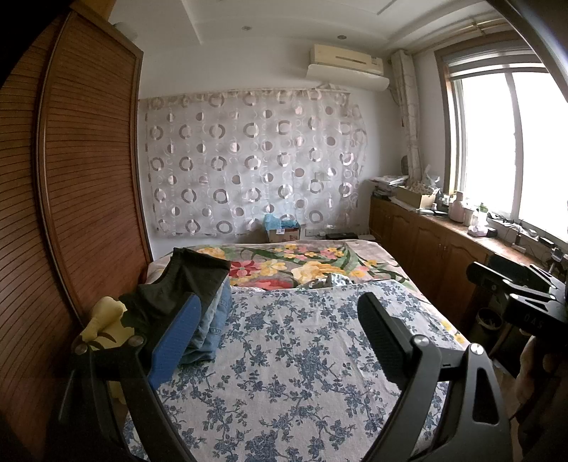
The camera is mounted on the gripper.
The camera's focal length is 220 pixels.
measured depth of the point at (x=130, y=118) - 0.871m
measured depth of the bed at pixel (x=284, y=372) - 0.334m
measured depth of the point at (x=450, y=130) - 1.294m
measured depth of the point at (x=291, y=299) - 0.541m
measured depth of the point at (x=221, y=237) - 2.167m
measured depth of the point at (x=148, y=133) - 1.723m
